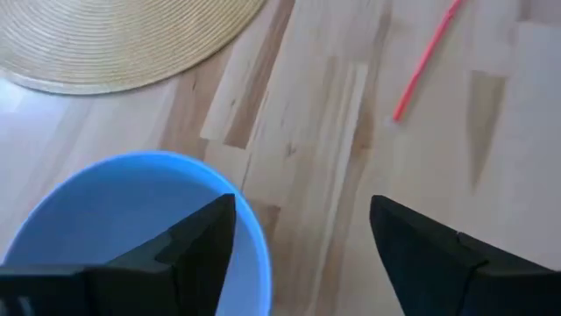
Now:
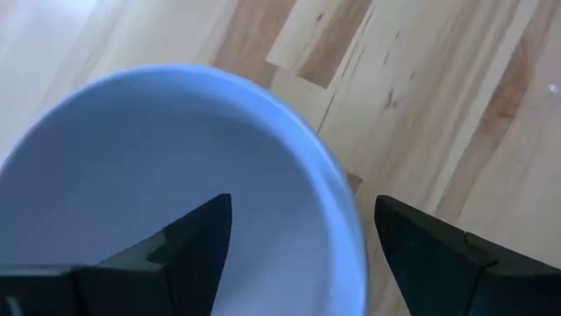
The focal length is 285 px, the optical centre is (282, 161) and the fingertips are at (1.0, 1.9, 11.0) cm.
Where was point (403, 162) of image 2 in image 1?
[306, 191]
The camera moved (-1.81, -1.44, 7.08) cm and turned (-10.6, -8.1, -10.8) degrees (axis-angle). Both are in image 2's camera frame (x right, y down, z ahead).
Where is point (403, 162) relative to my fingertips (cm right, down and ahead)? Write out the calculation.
Match in image 1: (306, 191)
Lens distortion: small
Without the rotation = (306, 191) rotated by (10.6, 8.1, 10.8) degrees = (346, 146)
Parallax in x = 346 - 403 = -57 px
Pixels from centre = 346 - 282 = 64 px
Depth = (focal length · move right - pixels from centre · move ahead) / parallax = (285 · (-1.81) - 64 · 7.08) / (-57) = (-515.85 - 453.12) / (-57) = -968.97 / (-57) = 17.0 cm
Right of the camera = (x - centre x) · depth / focal length = (403 - 282) · 17.0 / 285 = 7.2 cm
Down from the camera = (y - centre y) · depth / focal length = (162 - 161) · 17.0 / 285 = 0.1 cm
Offset = (right, down, depth) - fingertips = (7.2, 0.1, 17.0) - (1.0, 1.9, 11.0) = (6.2, -1.8, 6.0) cm
Is that point where the fingertips would close? no
